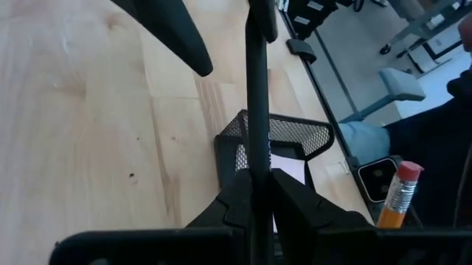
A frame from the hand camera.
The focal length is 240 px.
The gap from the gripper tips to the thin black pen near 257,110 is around 3.0 cm.
